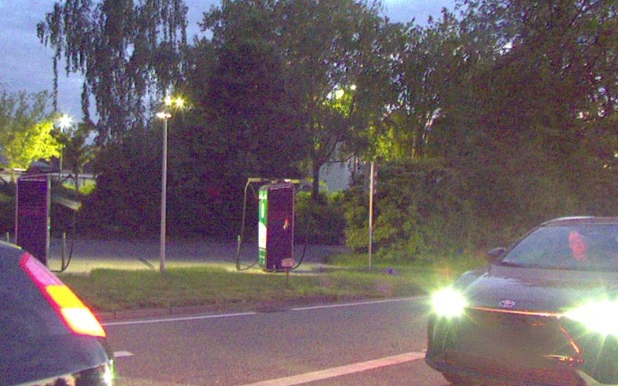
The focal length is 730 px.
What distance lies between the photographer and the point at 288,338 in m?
9.31

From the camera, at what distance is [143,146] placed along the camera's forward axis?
32664mm

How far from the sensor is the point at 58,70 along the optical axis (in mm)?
33691

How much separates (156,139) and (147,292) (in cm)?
2157

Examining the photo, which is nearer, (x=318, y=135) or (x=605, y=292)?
(x=605, y=292)

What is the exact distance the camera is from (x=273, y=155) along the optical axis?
1509 inches

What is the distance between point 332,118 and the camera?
1628 inches

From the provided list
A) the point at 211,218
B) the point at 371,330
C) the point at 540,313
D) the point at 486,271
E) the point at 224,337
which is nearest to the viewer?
the point at 540,313

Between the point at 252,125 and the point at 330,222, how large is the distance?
8254mm

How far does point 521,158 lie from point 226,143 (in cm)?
1399

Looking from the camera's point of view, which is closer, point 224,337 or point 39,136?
point 224,337

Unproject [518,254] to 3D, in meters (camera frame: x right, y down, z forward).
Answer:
(2.08, 0.61, 7.90)

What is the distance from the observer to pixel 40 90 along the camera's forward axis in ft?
221

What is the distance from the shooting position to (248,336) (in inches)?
371

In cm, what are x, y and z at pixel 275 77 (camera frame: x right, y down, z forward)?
(-180, -567, 3754)

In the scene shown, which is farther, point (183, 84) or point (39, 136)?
point (39, 136)

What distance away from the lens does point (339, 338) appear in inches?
374

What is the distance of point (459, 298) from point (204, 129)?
3031 centimetres

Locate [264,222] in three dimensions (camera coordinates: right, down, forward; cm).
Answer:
(-118, 75, 1898)

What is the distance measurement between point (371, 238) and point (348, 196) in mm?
2173

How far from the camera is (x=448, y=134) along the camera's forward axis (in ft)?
184

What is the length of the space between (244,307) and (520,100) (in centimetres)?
2566

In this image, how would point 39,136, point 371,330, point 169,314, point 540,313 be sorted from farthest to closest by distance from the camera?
point 39,136
point 169,314
point 371,330
point 540,313
